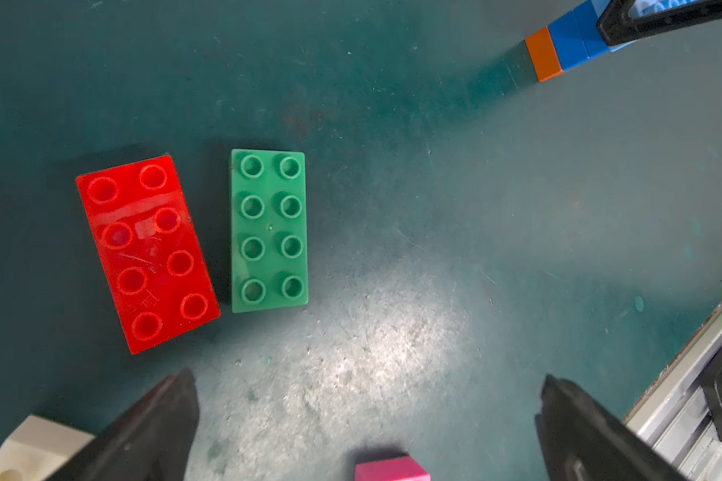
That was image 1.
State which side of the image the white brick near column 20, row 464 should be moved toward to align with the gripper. Right.
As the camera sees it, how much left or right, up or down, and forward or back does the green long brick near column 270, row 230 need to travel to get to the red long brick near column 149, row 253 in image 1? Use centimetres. Left: 4 centimetres, down: 1 centimetre and back: 2 centimetres.
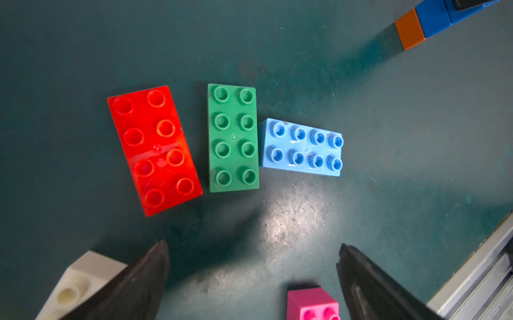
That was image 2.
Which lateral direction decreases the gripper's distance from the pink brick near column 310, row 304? Right.
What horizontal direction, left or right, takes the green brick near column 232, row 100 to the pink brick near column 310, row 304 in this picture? Right.
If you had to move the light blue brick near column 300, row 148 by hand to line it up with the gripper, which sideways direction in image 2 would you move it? Left.
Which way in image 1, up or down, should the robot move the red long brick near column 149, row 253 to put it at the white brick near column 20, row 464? Down.
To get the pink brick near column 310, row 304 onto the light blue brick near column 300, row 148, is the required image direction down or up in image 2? Up.
